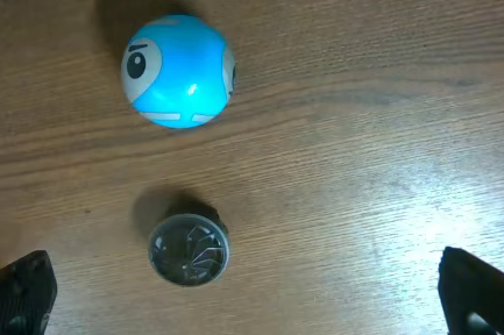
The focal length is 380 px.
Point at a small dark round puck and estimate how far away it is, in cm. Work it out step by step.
Location: (187, 248)
Edges: (149, 250), (228, 250)
Size in the image = 228 - 149 = 79 px
True size: about 5.0 cm
Depth = focal length * true size / size in the image = 380 * 5.0 / 79 = 24.1 cm
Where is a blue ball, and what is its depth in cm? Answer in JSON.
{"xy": [177, 72], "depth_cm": 17.9}
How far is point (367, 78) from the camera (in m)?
0.24
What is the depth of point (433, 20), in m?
0.23
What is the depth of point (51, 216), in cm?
26.1
